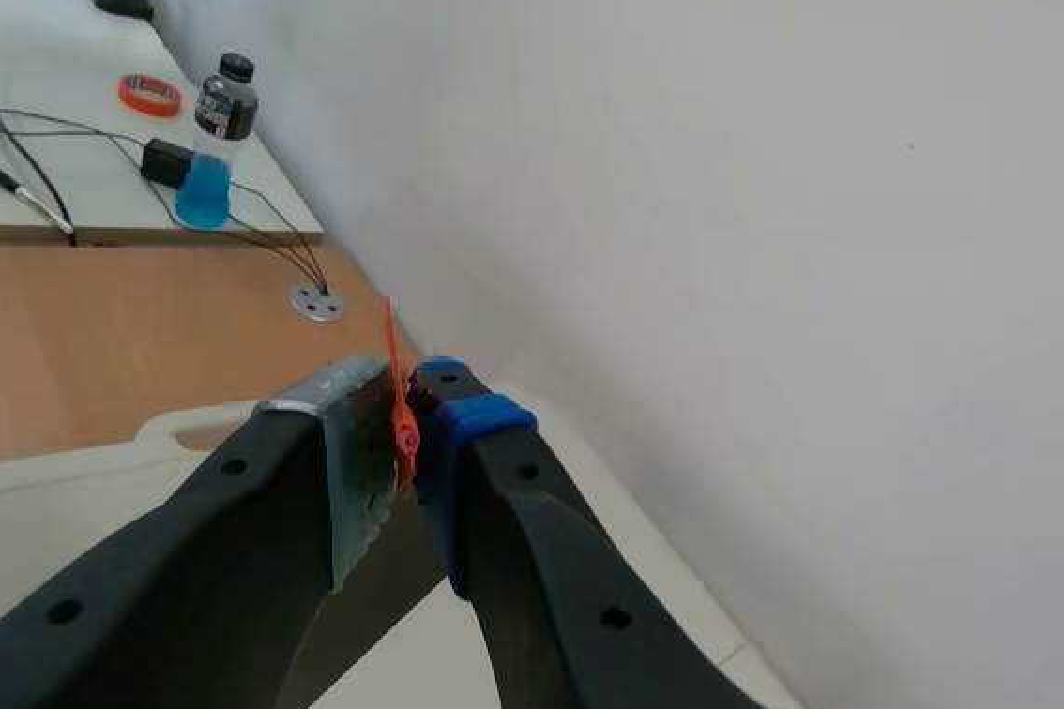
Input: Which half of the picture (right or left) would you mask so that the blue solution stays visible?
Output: Right.
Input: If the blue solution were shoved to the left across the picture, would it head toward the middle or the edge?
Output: The edge.
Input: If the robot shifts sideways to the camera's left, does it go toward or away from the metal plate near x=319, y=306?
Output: Toward.
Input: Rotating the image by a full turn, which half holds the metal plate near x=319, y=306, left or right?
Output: Left.
